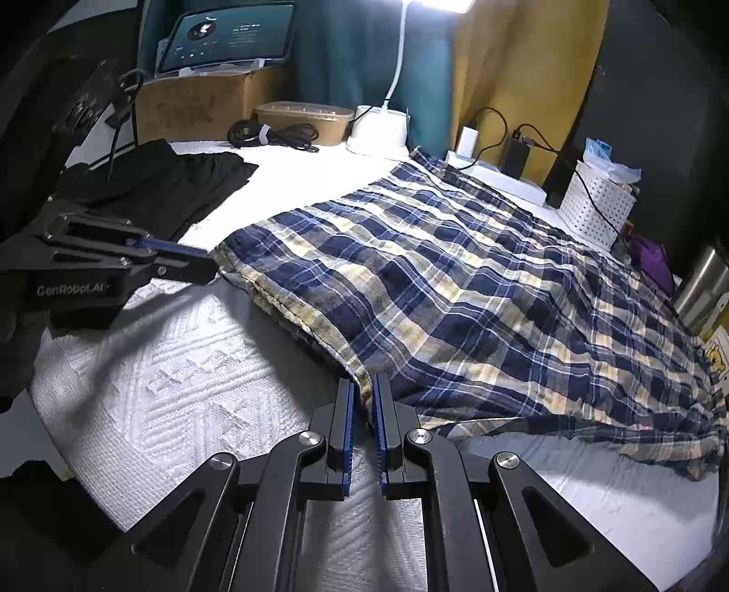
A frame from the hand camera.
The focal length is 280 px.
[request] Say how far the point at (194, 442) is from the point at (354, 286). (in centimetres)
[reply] 11.3 cm
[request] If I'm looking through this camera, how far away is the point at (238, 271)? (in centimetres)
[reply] 15.8 cm
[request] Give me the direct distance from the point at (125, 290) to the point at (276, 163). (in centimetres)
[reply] 28.9 cm
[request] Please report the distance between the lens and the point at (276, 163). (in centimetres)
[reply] 31.4 cm
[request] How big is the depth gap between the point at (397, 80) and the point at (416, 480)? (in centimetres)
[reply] 27.3 cm
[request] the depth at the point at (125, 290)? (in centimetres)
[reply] 8.9 cm
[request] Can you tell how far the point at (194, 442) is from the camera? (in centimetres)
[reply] 10.0 cm
